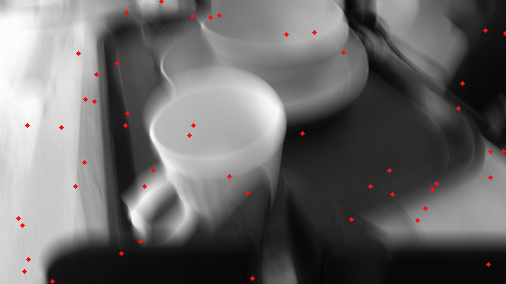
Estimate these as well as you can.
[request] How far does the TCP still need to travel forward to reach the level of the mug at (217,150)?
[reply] 4.8 inches
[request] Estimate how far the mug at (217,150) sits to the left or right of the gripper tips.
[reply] Left 1.7 inches
